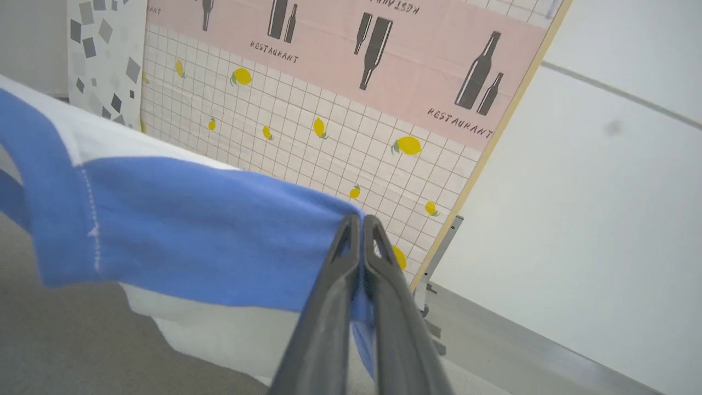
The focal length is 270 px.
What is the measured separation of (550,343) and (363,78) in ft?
3.675

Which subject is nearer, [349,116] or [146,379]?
[146,379]

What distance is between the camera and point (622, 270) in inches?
31.74

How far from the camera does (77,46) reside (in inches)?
43.07

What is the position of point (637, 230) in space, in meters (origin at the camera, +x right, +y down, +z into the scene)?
(0.861, 0.102, 0.767)

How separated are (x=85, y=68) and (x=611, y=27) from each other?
1.897m

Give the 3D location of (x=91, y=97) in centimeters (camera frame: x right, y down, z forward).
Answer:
(-115.6, -44.2, 115.3)

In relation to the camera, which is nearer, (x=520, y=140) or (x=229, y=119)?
(x=520, y=140)

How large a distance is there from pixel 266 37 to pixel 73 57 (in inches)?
40.26

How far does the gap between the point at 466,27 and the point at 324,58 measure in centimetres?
37.7

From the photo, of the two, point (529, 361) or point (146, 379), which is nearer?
point (146, 379)

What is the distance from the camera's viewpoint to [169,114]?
102.8 centimetres

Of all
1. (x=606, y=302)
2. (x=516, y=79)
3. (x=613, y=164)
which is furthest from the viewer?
(x=606, y=302)

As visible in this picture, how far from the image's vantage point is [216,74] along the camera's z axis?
0.903 metres

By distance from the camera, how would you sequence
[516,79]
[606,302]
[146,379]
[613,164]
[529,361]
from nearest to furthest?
[146,379] < [516,79] < [613,164] < [606,302] < [529,361]

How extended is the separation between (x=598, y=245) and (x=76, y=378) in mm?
1177

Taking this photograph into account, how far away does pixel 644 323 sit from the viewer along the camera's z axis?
821mm

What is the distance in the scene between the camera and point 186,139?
3.397 feet

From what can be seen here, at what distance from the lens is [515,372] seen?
0.892m

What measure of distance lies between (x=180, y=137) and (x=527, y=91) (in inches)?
47.92

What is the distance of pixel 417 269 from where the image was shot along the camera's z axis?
851 millimetres

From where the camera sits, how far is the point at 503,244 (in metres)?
0.911

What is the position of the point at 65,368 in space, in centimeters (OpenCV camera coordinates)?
(-25.5, 15.5, 22.4)
